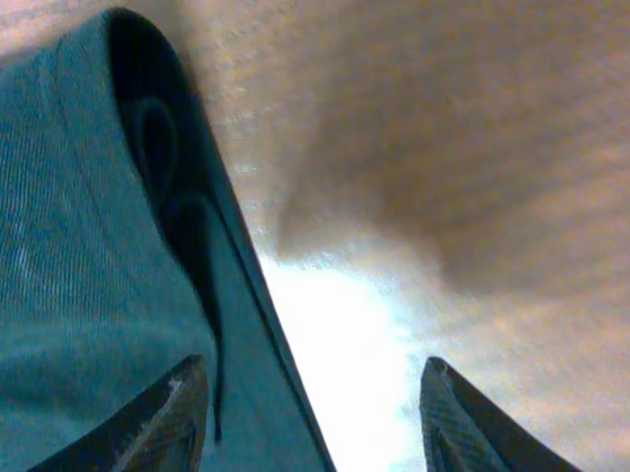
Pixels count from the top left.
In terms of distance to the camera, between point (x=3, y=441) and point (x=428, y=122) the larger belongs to point (x=3, y=441).
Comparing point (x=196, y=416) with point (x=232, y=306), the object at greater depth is point (x=232, y=306).
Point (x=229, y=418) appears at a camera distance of 14.0 centimeters.
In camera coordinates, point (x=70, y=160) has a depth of 11.6 centimeters.
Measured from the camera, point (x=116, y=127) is 11.2 centimeters away.
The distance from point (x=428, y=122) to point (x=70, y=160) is 9.8 centimeters.
